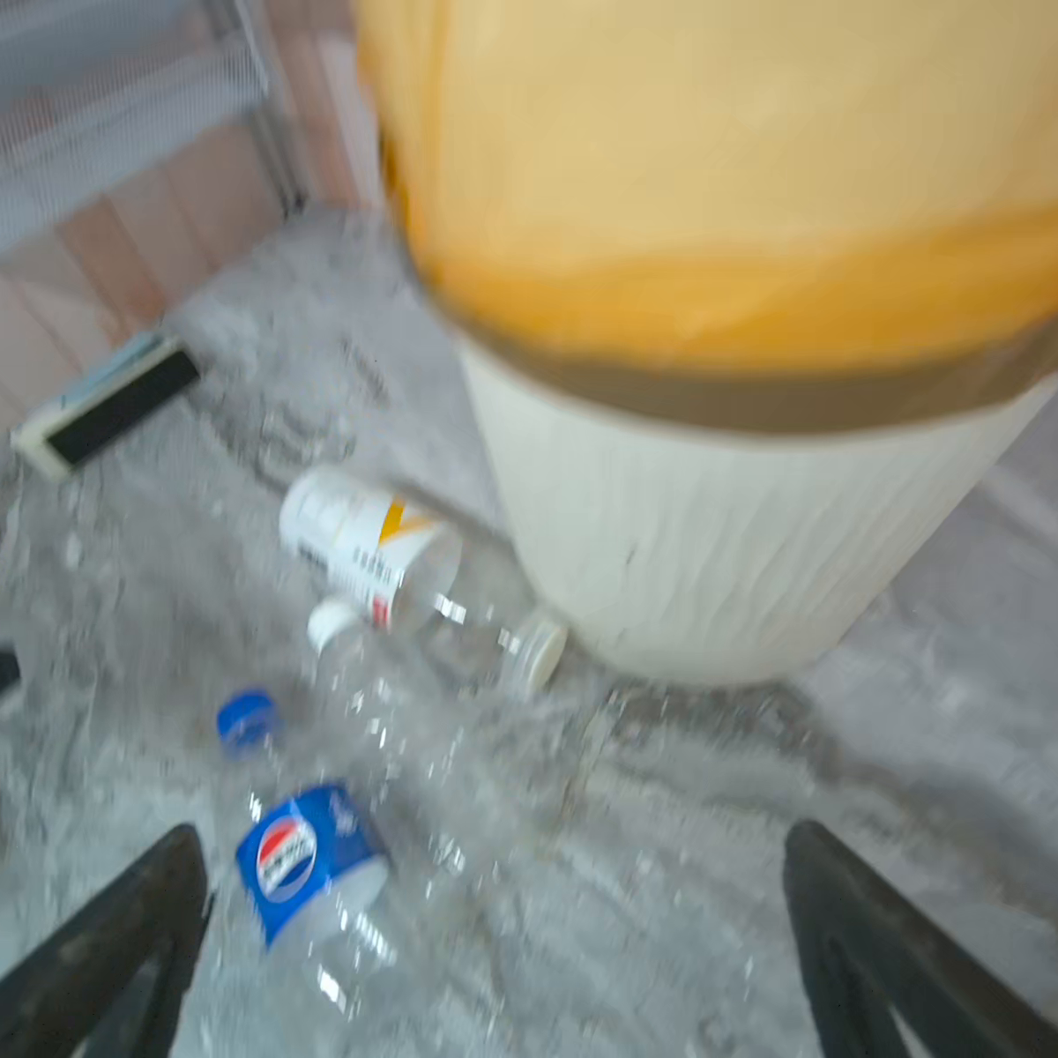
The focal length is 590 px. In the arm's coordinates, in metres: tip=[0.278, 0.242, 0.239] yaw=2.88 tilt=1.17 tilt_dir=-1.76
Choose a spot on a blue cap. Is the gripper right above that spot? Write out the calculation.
Blue cap: at (248, 718)
Going straight down, the gripper lands at: (563, 979)
Gap right in the picture ≈ -0.151 m
Gap up in the picture ≈ 0.101 m
Picture right, in the arm's axes = (cos(yaw), sin(yaw)) = (cos(2.88), sin(2.88)) = (-0.966, 0.259)
Picture up, in the arm's axes = (-sin(yaw), cos(yaw)) = (-0.259, -0.966)
Move = gap right × picture right + gap up × picture up = -0.151 × (-0.966, 0.259) + 0.101 × (-0.259, -0.966) = (0.120, -0.137) m
New position = tip + move = (0.278, 0.242) + (0.120, -0.137) = (0.398, 0.105) m
Length of the move = √(0.120² + (-0.137)²) = 0.182 m
Lined up (within 0.02 m)? 0.182 ≥ 0.02, so no
